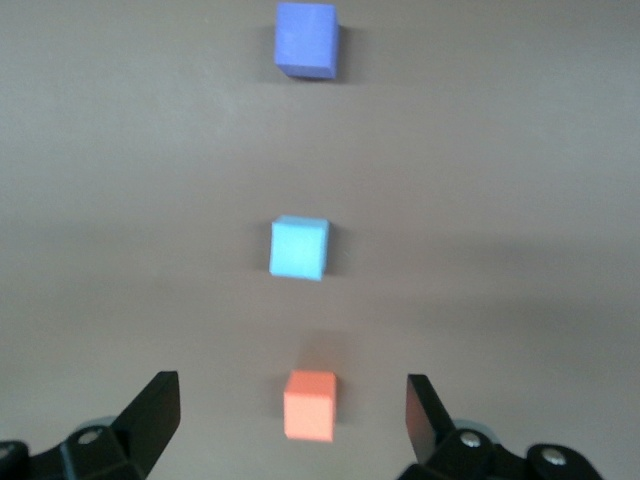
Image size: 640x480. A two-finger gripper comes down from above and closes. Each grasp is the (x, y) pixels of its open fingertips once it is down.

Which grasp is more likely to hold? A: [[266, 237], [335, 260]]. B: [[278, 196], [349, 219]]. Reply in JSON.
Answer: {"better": "A", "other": "misses"}

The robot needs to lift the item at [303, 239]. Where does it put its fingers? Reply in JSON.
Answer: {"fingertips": [[269, 242], [333, 249]]}

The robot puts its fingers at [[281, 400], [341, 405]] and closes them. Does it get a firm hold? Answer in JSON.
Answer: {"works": true}

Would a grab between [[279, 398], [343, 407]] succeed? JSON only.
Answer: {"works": true}

